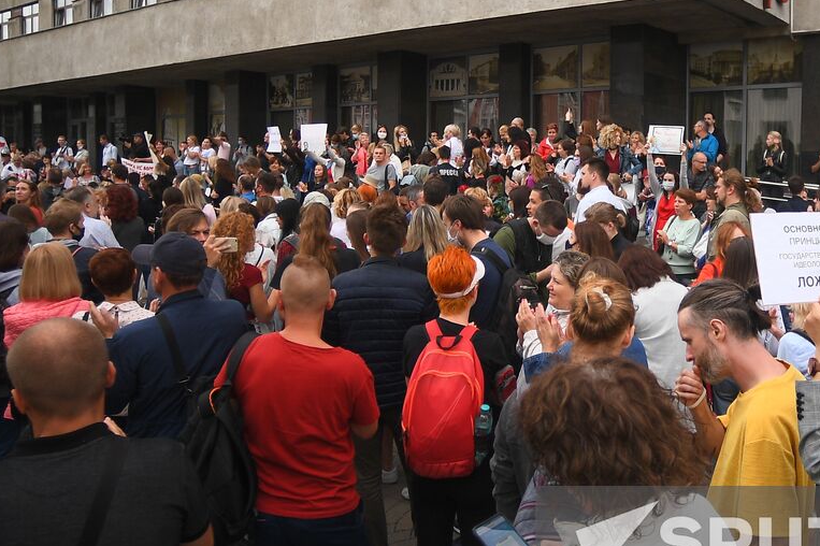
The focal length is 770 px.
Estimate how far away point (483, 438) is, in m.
3.320
